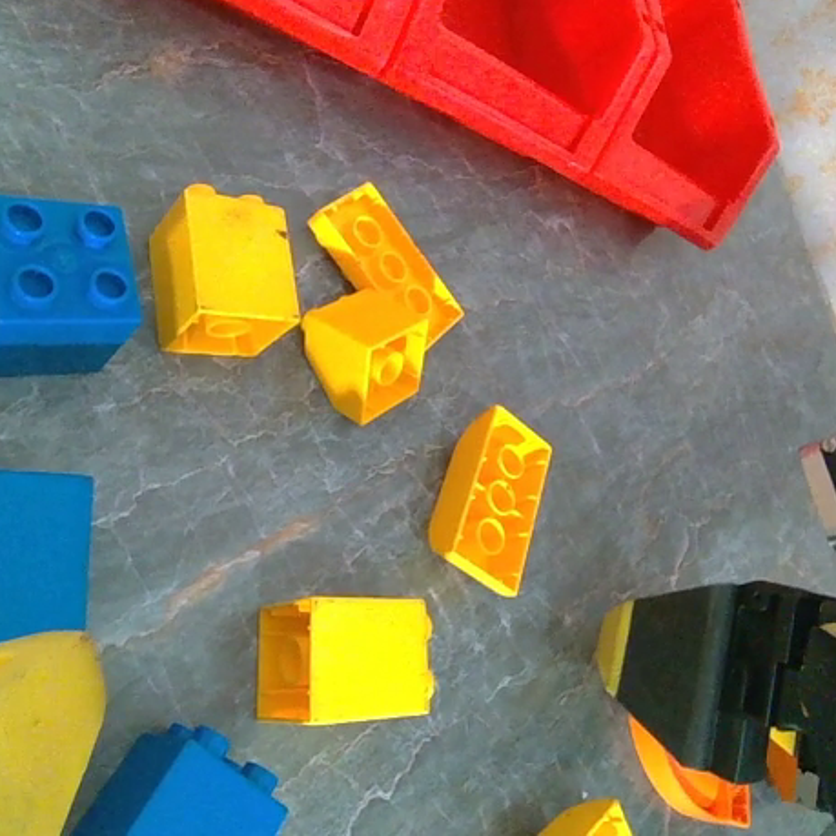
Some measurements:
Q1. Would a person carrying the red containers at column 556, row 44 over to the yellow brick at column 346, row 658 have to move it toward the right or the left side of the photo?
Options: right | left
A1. left

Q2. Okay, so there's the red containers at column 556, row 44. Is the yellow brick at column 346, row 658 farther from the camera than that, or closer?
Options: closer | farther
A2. closer

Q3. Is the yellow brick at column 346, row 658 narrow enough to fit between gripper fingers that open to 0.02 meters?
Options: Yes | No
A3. No

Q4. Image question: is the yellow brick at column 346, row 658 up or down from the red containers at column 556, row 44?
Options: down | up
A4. down

